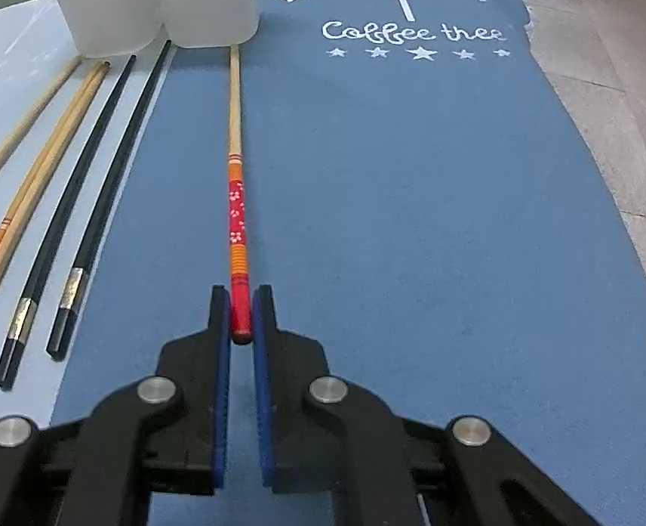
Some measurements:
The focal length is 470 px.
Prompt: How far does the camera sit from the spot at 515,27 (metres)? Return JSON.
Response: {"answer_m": 0.313}

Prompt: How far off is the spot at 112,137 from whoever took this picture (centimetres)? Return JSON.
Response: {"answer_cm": 23.4}

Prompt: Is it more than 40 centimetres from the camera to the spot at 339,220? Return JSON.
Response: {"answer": false}

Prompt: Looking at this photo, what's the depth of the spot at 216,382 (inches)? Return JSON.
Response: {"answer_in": 3.3}

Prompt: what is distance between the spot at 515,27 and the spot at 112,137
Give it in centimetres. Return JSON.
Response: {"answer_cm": 30.9}

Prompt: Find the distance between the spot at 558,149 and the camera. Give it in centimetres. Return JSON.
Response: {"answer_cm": 22.4}

